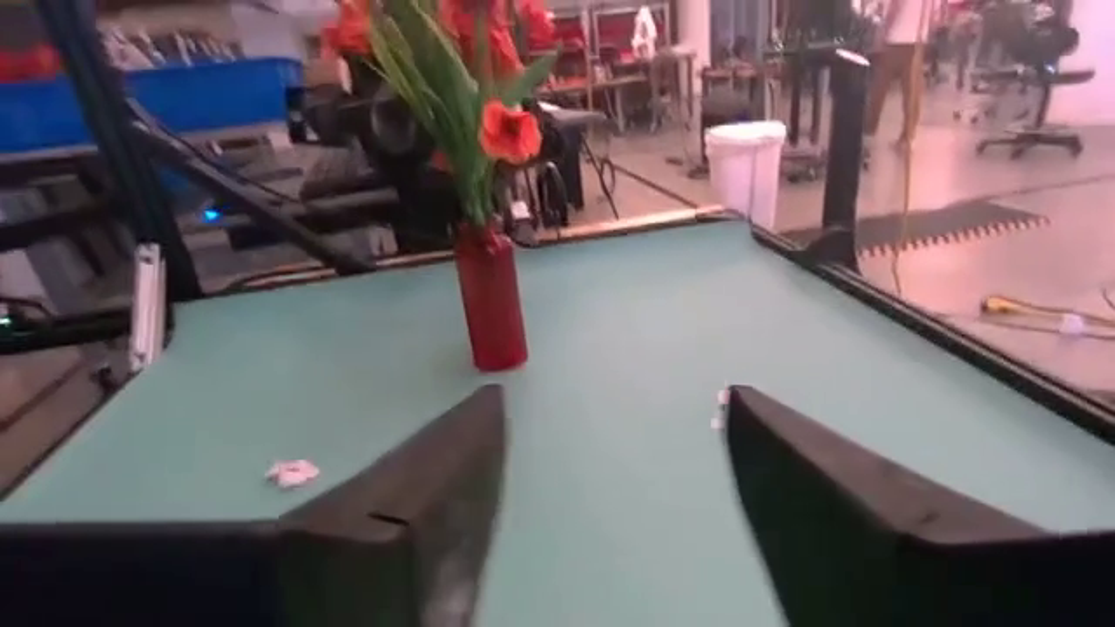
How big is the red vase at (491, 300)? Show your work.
Physical span ≈ 12.6 cm
Opposite edges: (481, 229), (501, 369)
Span in the image = √((501 - 481)² + (369 - 229)²) = 141 px
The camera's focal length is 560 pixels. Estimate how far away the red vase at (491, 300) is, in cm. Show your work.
Depth = focal length · physical span / span in the image = 560 · 12.6 / 141 = 50.0 cm
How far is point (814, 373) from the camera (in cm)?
45.4
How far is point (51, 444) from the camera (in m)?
0.467
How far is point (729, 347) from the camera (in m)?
0.508
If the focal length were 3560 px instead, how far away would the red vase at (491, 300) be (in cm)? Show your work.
Depth = focal length · physical span / span in the image = 3560 · 12.6 / 141 = 318.1 cm
